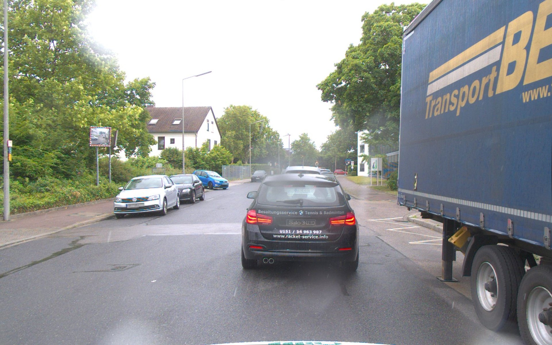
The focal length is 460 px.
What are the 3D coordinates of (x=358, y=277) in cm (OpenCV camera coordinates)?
(108, 140, 636)

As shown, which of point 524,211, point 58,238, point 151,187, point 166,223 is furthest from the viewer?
point 151,187

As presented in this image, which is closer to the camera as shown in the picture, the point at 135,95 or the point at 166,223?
the point at 166,223

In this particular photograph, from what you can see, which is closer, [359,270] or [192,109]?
[359,270]

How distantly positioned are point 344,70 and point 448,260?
2589 centimetres

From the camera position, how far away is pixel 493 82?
4545mm

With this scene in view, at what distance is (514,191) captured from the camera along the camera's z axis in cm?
412

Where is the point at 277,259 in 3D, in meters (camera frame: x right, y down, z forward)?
(-0.03, 1.15, 6.21)

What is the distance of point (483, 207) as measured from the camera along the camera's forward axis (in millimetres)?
4685

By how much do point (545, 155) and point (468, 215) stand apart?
1.57 m

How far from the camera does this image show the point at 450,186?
558cm

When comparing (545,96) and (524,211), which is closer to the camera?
(545,96)

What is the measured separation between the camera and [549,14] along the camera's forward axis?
3.64 meters

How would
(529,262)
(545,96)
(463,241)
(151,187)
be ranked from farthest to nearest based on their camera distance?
(151,187) > (463,241) > (529,262) > (545,96)

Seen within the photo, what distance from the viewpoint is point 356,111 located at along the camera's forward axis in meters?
31.2

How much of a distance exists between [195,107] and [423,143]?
64.3m

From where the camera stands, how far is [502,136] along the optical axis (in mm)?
4324

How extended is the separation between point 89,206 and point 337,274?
620 inches

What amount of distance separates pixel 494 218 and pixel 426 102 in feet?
7.99

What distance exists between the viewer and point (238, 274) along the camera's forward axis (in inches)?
242

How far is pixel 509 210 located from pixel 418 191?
2678 mm

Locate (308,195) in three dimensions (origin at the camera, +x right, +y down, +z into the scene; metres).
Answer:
(0.41, 0.37, 6.92)

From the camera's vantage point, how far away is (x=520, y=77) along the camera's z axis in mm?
4064
